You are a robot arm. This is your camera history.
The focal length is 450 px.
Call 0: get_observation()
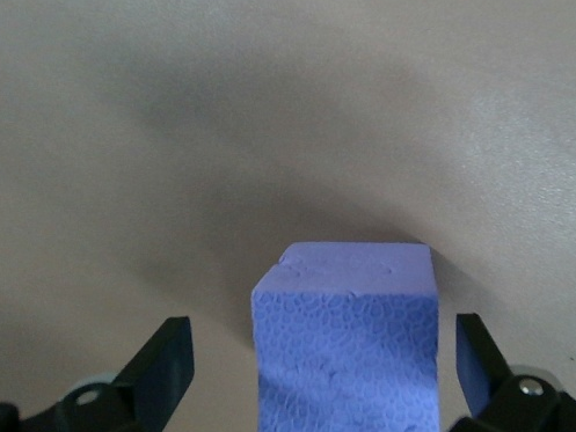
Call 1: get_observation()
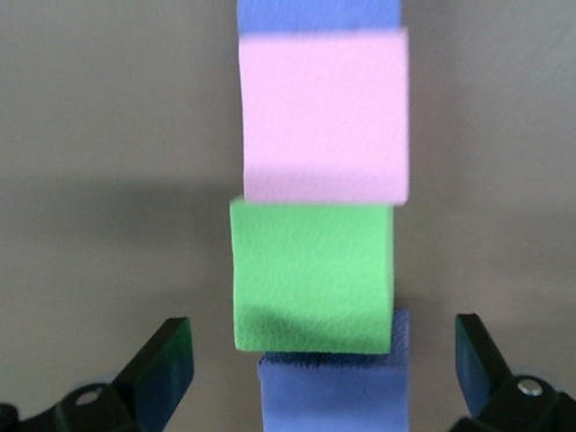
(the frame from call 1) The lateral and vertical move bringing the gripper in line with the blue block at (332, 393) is 0.00 meters to the right and 0.03 meters down.
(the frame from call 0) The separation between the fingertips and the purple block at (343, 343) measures 0.03 meters.
